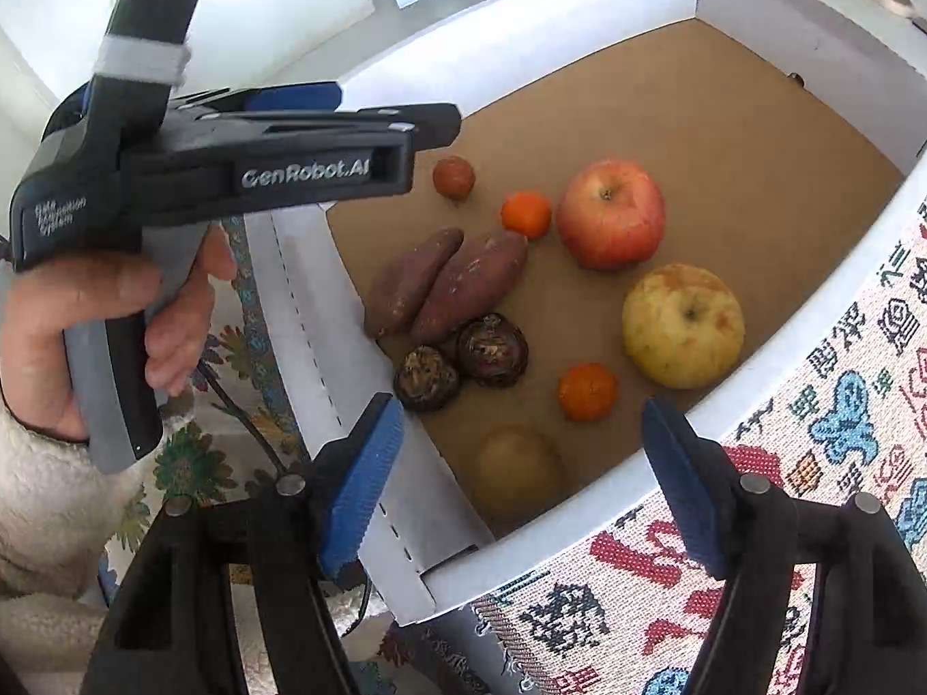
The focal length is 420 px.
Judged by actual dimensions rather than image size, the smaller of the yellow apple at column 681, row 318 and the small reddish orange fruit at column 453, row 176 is the small reddish orange fruit.
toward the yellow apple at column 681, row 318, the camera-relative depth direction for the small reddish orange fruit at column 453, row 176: closer
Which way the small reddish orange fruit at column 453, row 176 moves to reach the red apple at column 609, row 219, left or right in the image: right.
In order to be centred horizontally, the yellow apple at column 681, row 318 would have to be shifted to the left.
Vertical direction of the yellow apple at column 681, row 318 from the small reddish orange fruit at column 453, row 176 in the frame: down
